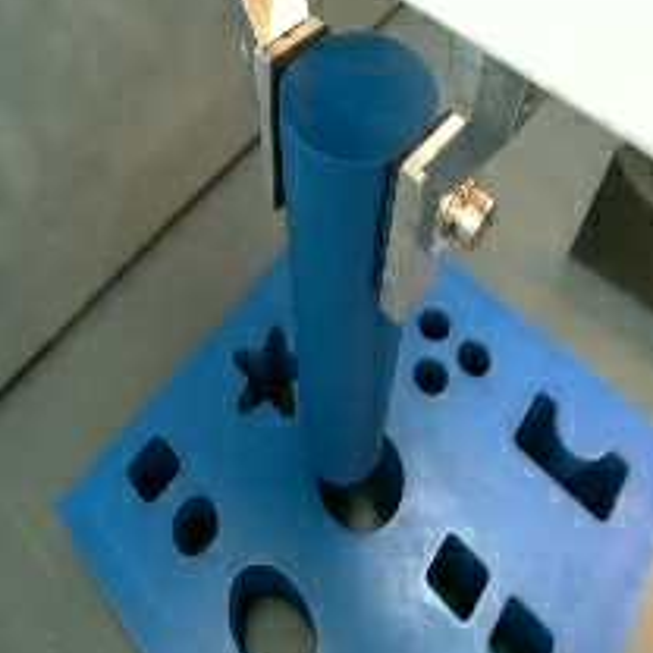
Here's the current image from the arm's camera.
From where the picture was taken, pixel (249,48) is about 0.133 meters away.
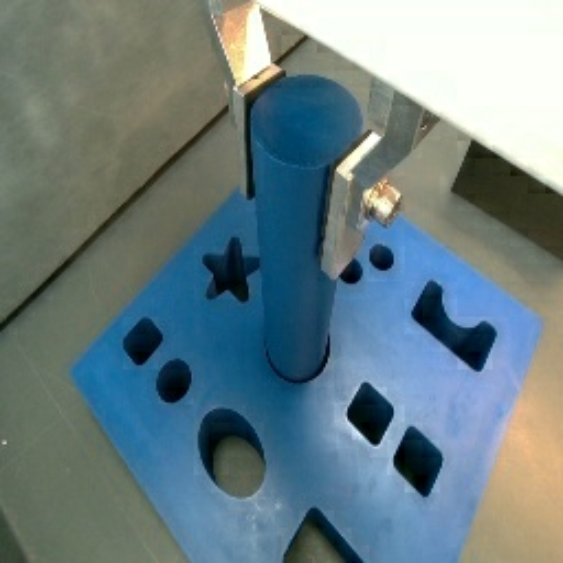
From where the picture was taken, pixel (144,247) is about 0.328 meters away.
